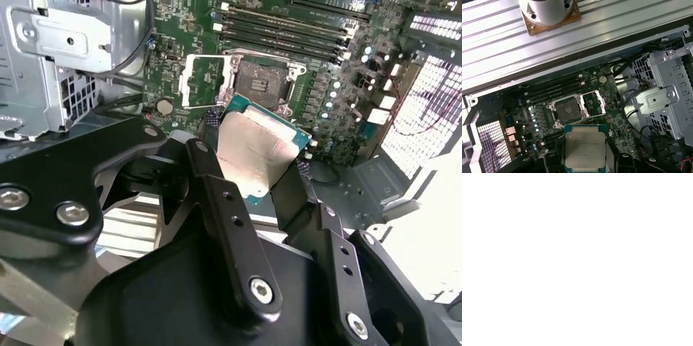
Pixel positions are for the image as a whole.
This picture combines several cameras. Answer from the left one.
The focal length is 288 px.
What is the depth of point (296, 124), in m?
0.39
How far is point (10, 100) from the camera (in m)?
0.29
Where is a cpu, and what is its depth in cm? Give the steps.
Location: (258, 147)
Opposite edges: (218, 130), (285, 171)
Size in pixels = sqrt((285 - 218)^2 + (171 - 130)^2) = 79 px
True size ≈ 4.0 cm
Distance = focal length * true size / size in pixels = 288 * 4.0 / 79 = 14.6 cm
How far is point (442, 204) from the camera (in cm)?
28.1
